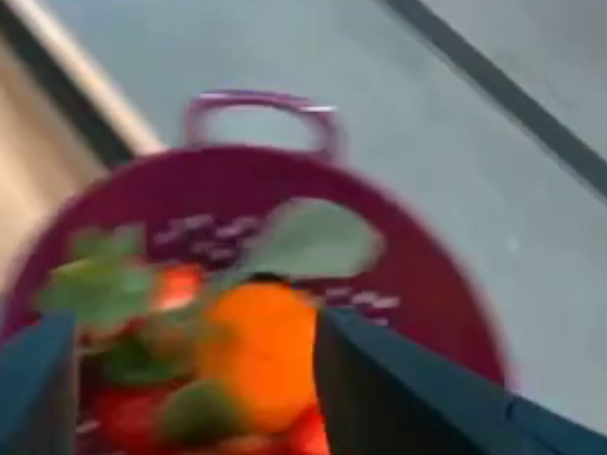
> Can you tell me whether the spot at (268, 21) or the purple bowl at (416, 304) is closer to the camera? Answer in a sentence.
The purple bowl at (416, 304) is in front.
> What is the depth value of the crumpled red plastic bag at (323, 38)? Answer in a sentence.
I can't find the crumpled red plastic bag in this picture.
